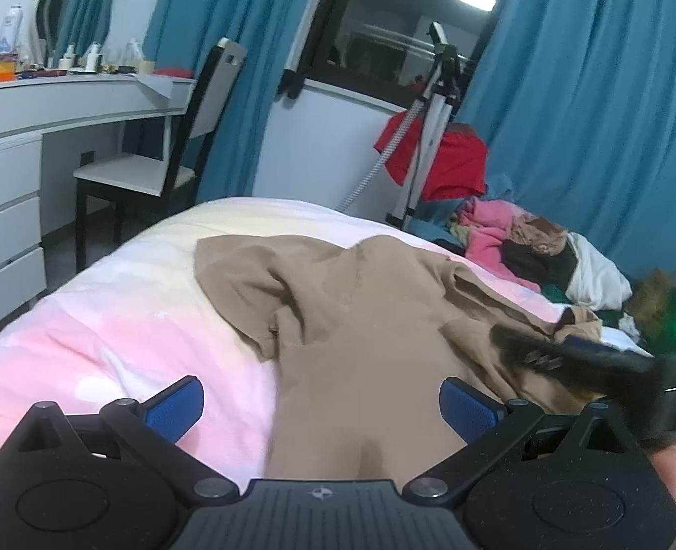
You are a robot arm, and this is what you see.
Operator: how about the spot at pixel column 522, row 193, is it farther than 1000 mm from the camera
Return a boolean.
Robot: true
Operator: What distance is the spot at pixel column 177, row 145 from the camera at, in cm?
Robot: It's 99.4 cm away.
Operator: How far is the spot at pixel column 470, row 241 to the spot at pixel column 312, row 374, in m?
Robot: Looks like 1.098 m.
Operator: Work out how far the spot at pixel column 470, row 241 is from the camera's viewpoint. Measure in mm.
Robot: Around 1206 mm.
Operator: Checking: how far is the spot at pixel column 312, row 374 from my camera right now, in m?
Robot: 0.230 m, roughly.
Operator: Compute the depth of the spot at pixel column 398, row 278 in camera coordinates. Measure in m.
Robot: The camera is 0.366 m from the spot at pixel column 398, row 278.
